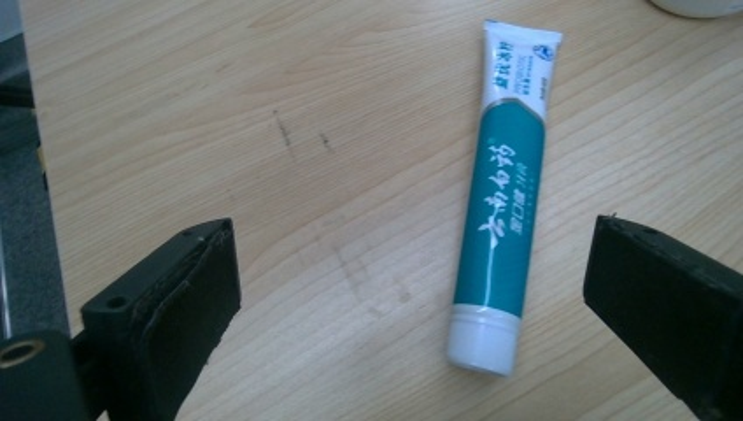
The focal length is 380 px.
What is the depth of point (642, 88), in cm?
21.4
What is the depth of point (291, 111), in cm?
24.1
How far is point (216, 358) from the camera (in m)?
0.189
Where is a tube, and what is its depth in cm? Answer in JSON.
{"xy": [519, 48], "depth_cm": 21.8}
